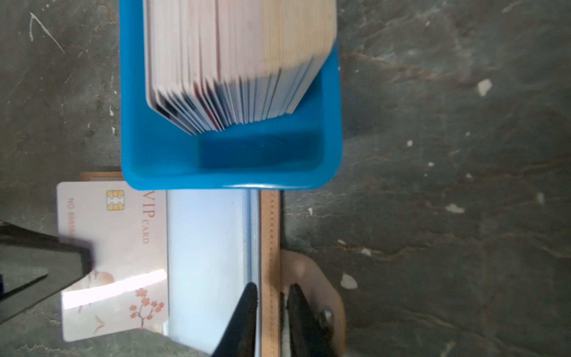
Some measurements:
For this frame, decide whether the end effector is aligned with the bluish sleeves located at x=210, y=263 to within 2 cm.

no

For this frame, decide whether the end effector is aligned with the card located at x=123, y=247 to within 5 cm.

no

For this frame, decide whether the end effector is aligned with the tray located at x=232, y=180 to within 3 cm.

no

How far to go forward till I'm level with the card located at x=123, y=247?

about 2.9 cm

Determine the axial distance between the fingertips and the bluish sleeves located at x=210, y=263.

about 2.6 cm

